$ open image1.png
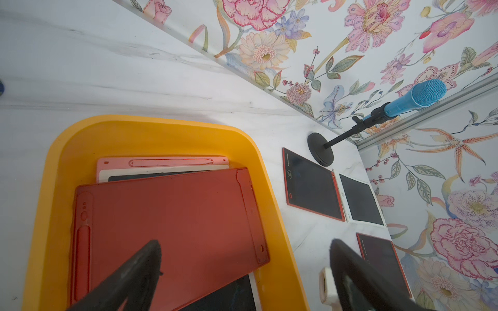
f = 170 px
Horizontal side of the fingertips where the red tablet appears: left
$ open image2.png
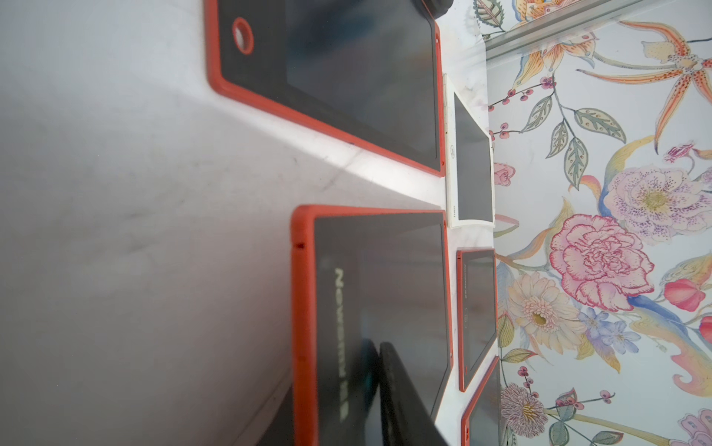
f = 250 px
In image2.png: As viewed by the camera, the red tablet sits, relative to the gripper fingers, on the right.
